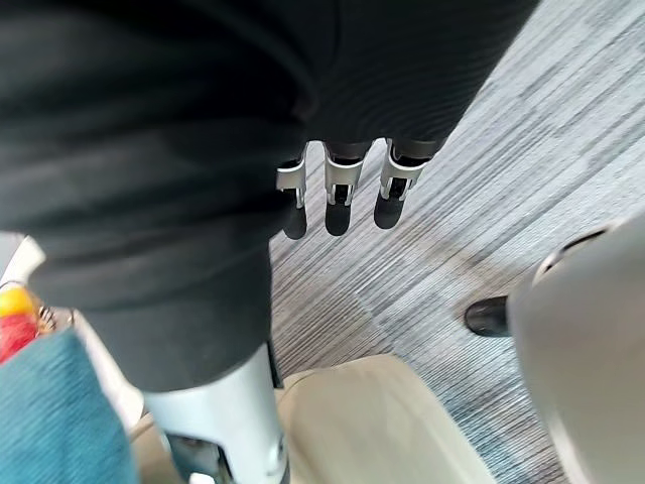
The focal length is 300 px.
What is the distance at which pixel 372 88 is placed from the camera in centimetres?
6.7

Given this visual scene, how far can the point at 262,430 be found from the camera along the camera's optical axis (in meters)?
0.07

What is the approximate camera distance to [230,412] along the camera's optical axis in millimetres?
64

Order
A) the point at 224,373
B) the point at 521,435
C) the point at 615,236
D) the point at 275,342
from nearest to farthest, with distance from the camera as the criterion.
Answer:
the point at 224,373, the point at 615,236, the point at 521,435, the point at 275,342

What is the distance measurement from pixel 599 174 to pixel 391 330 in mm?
407

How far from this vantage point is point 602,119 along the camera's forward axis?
0.47 m

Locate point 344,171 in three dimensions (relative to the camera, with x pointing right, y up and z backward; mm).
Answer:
(15, 42, -156)

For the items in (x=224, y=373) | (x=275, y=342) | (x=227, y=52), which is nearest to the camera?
(x=227, y=52)

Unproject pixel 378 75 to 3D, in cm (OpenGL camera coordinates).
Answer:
(1.3, 3.7, -6.4)

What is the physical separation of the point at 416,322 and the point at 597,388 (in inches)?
15.97

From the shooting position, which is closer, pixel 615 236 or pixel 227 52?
pixel 227 52

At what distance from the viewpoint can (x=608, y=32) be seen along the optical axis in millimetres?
485

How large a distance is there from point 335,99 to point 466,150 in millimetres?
572

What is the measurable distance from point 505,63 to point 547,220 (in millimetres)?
295

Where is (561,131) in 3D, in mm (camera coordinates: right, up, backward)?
(402, 201, -495)

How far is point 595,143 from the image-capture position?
475mm

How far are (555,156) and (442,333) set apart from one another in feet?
1.12

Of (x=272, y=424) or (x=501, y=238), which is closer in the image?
(x=272, y=424)

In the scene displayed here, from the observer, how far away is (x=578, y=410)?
0.465 ft

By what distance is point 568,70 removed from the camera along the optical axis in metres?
0.50

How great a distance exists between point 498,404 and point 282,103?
57.9 cm

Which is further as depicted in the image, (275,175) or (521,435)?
(521,435)

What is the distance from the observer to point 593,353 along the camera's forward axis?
0.478 ft
